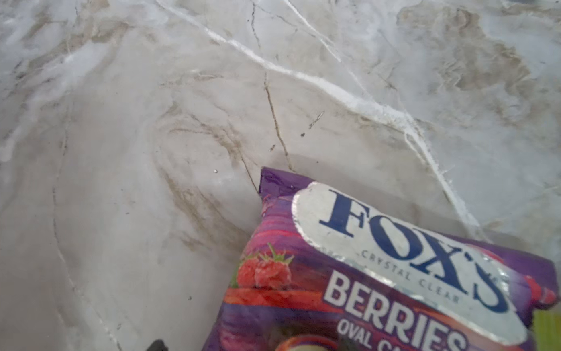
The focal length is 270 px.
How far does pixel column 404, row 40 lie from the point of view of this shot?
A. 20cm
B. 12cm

A

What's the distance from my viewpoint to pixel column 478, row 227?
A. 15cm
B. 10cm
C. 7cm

A

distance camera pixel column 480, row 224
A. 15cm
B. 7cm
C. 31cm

A

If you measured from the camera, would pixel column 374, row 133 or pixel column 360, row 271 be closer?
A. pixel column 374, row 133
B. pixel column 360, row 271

B

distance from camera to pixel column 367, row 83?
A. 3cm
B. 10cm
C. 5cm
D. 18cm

D

